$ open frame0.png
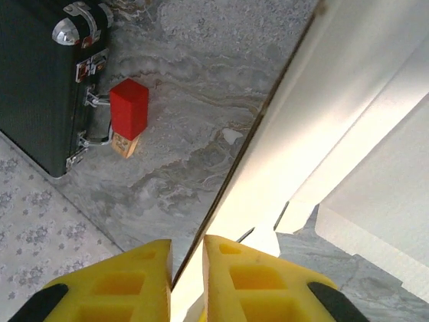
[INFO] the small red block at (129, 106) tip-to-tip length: 6.6 cm
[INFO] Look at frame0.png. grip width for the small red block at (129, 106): 4.1 cm
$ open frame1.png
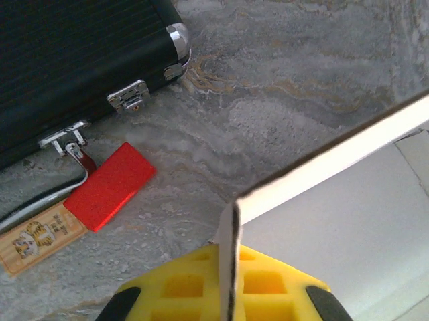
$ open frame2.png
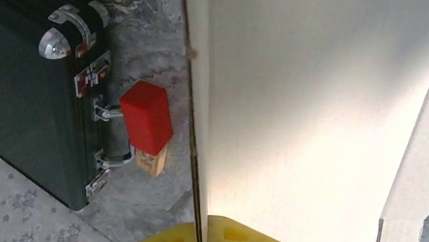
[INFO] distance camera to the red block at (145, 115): 31.3 cm
